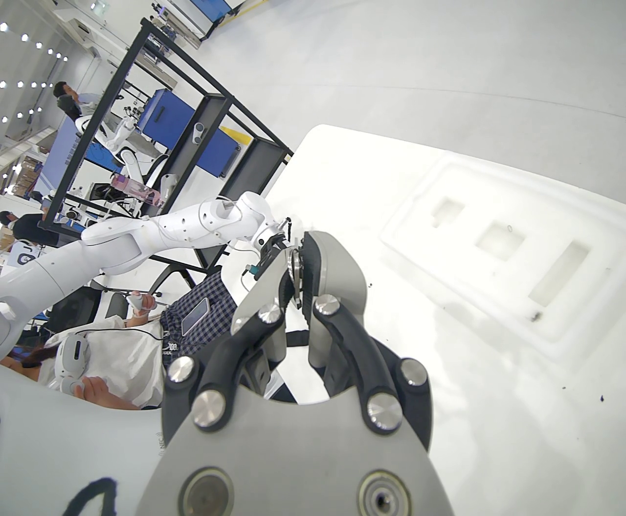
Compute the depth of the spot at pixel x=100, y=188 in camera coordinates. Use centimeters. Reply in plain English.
The camera sees the spot at pixel x=100, y=188 at a depth of 374.2 centimeters.
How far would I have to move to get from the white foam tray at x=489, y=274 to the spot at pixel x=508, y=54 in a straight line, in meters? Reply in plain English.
The distance from the white foam tray at x=489, y=274 to the spot at pixel x=508, y=54 is 1.512 meters.
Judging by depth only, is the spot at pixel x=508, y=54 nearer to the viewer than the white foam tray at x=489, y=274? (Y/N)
N
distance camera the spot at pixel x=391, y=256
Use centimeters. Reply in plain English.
In camera coordinates, the spot at pixel x=391, y=256 has a depth of 47.0 centimeters.
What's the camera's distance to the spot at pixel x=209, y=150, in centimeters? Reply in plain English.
Relative to the camera, the spot at pixel x=209, y=150 sits at a depth of 213.1 centimeters.
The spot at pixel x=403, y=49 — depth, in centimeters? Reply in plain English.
The spot at pixel x=403, y=49 lies at roughly 155.4 centimeters from the camera.
